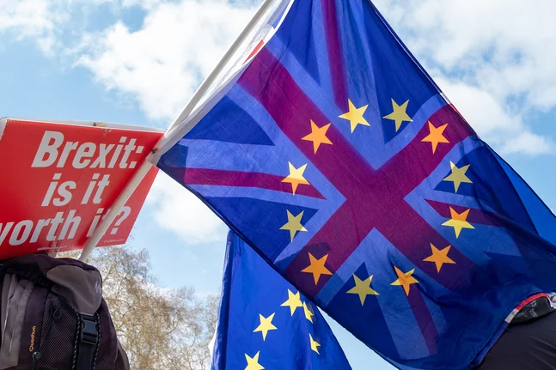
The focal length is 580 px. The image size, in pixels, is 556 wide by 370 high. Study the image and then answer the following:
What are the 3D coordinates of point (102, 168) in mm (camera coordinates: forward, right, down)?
(2750, -835, -78)

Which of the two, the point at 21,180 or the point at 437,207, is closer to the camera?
the point at 21,180

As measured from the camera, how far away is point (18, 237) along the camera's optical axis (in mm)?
2497

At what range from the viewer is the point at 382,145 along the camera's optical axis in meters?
3.44

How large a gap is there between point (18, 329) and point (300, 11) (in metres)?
2.26

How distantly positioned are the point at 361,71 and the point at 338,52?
0.18 metres

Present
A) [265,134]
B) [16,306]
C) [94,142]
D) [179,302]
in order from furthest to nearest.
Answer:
[179,302], [265,134], [94,142], [16,306]

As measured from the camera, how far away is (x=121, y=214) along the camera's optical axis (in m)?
3.15

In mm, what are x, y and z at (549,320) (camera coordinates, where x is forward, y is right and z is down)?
(3288, 1518, 759)

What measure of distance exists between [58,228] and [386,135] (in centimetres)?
190

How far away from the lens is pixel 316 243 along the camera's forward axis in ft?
10.7

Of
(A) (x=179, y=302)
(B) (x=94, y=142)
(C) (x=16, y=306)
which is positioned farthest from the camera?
(A) (x=179, y=302)

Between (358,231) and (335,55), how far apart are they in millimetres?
1041

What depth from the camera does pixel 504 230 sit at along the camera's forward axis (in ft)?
11.8

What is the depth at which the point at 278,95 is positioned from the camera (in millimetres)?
3234

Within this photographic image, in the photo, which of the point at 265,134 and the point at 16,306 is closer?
the point at 16,306

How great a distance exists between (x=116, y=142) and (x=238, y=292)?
6.80 feet

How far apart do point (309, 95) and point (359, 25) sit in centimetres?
57

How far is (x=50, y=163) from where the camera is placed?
2.49 m

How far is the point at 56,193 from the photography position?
260cm

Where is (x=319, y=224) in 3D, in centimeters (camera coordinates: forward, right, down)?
(326, 23, 22)

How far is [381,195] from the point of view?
3.40 m
